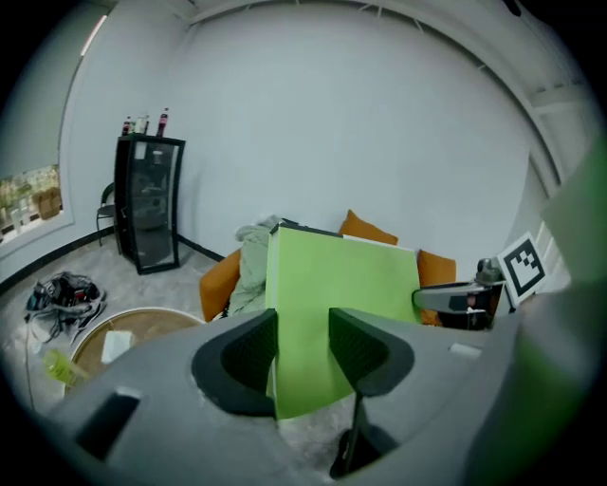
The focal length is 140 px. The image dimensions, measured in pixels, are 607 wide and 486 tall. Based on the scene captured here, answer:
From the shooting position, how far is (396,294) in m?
0.156

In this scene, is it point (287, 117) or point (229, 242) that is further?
point (229, 242)

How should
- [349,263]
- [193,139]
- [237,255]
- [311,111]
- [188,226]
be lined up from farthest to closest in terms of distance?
[188,226] > [193,139] > [311,111] > [237,255] > [349,263]

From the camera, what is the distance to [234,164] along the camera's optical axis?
989 millimetres

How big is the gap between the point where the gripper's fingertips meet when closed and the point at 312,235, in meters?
0.060

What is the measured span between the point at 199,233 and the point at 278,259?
1.564 meters

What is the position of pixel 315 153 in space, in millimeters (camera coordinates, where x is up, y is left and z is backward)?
(590, -74, -876)

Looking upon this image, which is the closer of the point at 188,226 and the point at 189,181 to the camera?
the point at 189,181

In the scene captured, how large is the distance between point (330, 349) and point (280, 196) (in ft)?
3.344

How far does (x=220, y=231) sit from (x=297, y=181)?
0.839 m

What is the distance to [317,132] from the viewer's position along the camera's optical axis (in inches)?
32.53

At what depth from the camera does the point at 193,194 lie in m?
1.139

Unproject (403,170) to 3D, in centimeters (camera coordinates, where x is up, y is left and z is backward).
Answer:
(47.6, -67.5, -79.8)

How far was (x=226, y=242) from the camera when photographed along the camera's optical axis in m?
1.240

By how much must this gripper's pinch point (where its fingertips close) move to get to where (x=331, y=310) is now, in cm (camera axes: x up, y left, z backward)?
(-0.3, -1.3, 0.5)

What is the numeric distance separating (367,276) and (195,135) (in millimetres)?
1670

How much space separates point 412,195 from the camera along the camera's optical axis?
83.4 centimetres

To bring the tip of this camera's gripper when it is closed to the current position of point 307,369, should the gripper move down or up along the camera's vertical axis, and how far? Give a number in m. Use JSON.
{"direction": "down", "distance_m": 0.058}

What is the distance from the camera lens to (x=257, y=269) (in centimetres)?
60.7

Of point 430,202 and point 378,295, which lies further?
point 430,202

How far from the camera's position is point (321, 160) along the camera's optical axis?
2.908 feet

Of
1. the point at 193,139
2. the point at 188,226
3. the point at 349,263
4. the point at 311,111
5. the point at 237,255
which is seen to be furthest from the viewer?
the point at 188,226

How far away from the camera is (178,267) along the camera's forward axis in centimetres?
105.8

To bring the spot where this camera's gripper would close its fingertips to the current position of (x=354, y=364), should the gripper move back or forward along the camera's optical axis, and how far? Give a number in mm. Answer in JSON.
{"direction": "back", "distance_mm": 39}

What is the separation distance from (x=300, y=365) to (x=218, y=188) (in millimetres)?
1343

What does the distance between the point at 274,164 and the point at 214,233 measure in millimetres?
848

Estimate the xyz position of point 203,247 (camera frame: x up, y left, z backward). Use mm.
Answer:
(-75, 1064, -1316)
